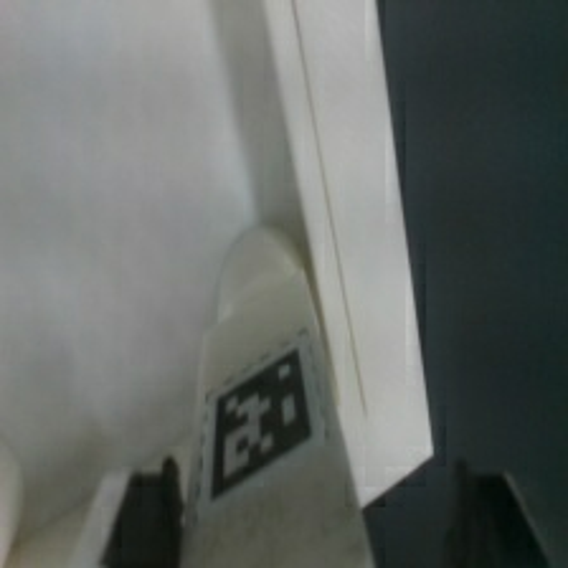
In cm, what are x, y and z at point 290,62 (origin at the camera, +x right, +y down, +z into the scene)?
(0.1, -3.3, 10.7)

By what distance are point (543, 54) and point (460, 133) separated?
3.4 centimetres

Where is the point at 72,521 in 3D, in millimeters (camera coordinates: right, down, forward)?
(-82, 52, 153)

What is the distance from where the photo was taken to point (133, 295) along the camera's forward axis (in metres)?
0.14

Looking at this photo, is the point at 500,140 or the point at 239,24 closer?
the point at 239,24

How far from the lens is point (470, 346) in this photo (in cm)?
17.1

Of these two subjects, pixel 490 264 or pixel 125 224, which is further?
pixel 490 264

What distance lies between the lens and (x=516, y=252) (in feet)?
0.54

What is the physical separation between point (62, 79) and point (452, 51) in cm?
13.0

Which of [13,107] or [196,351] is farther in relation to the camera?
[196,351]

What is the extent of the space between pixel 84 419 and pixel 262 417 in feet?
0.31

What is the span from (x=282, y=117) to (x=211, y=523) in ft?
0.27

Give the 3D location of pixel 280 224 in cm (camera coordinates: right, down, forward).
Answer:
(-0.3, -1.1, 14.4)

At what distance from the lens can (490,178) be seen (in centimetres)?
15.5

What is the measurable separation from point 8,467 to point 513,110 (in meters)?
0.20

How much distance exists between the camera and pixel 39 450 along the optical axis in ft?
0.49

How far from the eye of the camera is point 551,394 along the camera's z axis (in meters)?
0.18

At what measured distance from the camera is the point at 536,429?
0.19 meters

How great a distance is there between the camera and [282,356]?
0.315 feet

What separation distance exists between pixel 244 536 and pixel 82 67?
99mm

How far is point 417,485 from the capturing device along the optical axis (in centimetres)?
18.3
